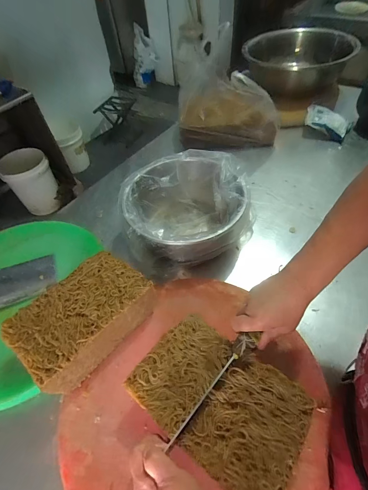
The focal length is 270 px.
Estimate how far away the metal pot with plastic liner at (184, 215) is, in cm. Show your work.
Opposite edges: (119, 206), (250, 206)
True span ≈ 31.3 cm
Span in the image = 250 - 119 = 131 px
Distance from the camera = focal length · true span / span in the image = 270 · 31.3 / 131 = 64.5 cm
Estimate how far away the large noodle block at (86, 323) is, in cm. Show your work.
Opposite edges: (24, 366), (145, 276)
True span ≈ 26.8 cm
Span in the image = √((145 - 24)² + (366 - 276)²) = 151 px
Distance from the camera = focal length · true span / span in the image = 270 · 26.8 / 151 = 47.9 cm
